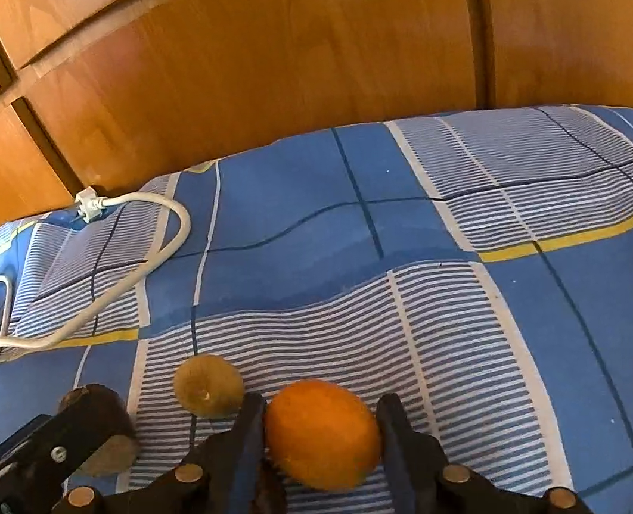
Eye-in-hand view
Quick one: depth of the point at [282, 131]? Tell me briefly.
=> 28.9 centimeters.
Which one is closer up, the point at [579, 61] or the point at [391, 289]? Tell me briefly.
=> The closer one is the point at [391, 289].
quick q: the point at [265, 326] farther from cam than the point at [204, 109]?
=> No
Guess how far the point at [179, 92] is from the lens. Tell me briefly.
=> It's roughly 25.6 centimeters from the lens.
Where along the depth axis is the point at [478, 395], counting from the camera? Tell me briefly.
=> About 10.9 centimeters.
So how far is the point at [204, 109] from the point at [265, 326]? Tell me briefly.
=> About 20.0 centimeters apart.
